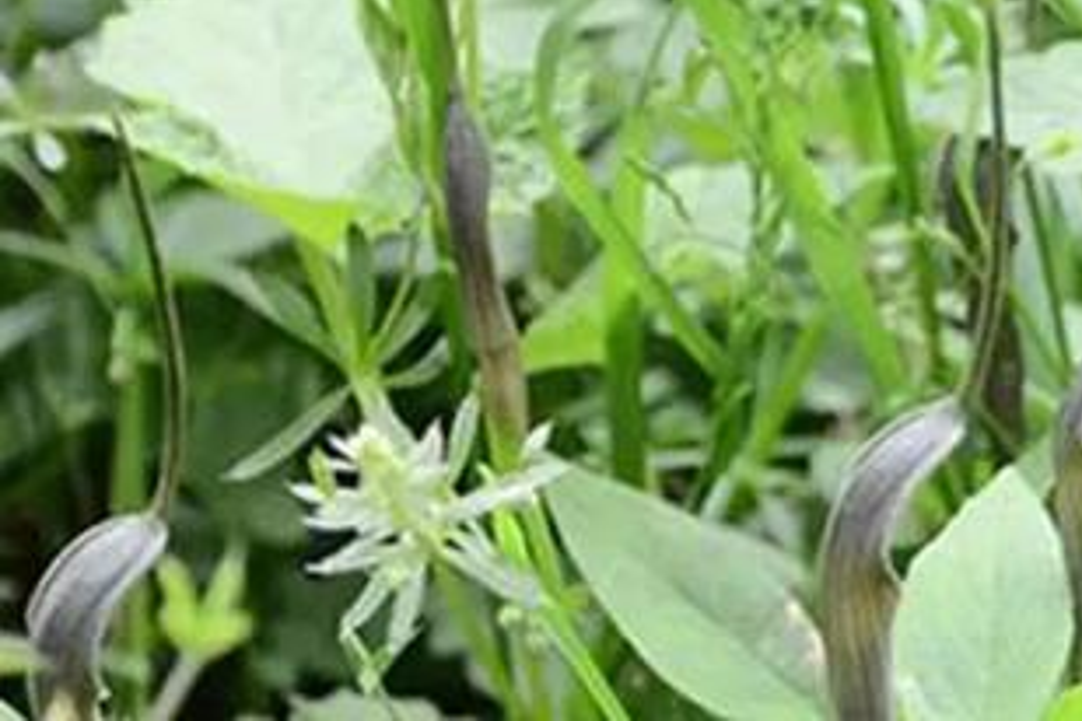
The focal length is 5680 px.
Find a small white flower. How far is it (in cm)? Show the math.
Pixel: (414, 523)
Edge pixels: (341, 624), (544, 428)
Span in pixels = sqrt((544 - 341)^2 + (624 - 428)^2) = 282 px
True span ≈ 3.7 cm
Distance = focal length * true span / span in pixels = 5680 * 3.7 / 282 = 74.5 cm
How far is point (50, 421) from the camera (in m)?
1.081
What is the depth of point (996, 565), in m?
0.743
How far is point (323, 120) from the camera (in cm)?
93.1
